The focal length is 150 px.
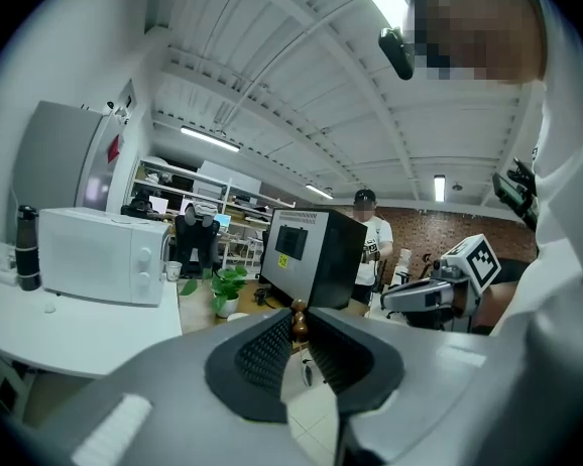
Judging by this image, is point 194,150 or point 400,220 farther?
point 400,220

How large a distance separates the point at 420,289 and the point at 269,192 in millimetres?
5173

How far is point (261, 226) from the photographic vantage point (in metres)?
3.935

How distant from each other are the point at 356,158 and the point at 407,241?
2.511 m

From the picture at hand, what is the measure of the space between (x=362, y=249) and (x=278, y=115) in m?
2.579

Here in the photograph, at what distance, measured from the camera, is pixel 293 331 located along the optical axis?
0.100 m

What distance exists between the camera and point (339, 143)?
2.636m

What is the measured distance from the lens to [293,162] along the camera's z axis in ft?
12.846

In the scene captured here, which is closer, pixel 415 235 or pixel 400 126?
pixel 400 126

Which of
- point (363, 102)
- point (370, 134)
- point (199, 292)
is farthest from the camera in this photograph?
point (370, 134)

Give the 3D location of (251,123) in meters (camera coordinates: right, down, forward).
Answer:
(-0.762, -2.093, 2.521)

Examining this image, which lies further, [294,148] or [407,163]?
[294,148]

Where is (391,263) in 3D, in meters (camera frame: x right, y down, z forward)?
(2.682, 0.813, 3.588)

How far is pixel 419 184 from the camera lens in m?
2.949

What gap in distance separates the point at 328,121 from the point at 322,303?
2611 mm

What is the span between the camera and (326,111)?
1.899 metres

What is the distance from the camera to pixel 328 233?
0.569 m

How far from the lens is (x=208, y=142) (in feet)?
10.814

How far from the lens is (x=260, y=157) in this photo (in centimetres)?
379.9

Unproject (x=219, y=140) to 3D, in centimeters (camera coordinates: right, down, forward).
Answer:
(-137.7, -177.2, 252.3)

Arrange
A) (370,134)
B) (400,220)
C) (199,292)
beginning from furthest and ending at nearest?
(400,220) → (370,134) → (199,292)

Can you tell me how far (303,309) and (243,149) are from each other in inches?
164.83

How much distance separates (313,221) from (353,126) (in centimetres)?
235.8
